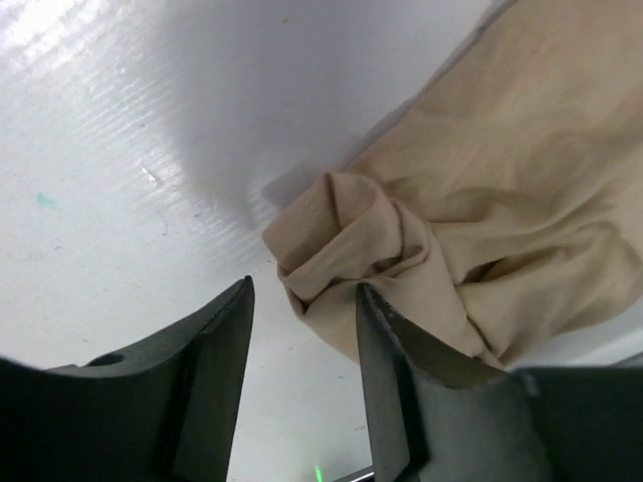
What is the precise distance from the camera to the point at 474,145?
0.495ft

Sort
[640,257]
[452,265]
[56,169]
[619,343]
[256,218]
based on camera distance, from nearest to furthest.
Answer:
[56,169] → [256,218] → [452,265] → [640,257] → [619,343]

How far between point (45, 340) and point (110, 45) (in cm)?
14.5

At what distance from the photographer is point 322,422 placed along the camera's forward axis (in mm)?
296

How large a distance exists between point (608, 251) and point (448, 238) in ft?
0.343

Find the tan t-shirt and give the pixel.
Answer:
[352, 236]

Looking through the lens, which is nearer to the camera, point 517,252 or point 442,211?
point 442,211

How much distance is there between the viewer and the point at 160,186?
0.144 meters

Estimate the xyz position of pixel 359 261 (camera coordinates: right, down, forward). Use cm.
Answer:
(1.6, 0.7, 15.7)

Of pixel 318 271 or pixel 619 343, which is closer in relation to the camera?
pixel 318 271

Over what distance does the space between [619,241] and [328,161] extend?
0.558 ft

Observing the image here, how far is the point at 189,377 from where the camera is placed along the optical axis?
3.12 inches

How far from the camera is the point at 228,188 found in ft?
0.493

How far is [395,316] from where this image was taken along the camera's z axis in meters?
0.107

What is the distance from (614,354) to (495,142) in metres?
0.265

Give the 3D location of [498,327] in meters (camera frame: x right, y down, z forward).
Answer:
(0.102, 0.048, 0.223)

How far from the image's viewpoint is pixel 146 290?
0.177m

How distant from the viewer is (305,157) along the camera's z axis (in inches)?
5.81
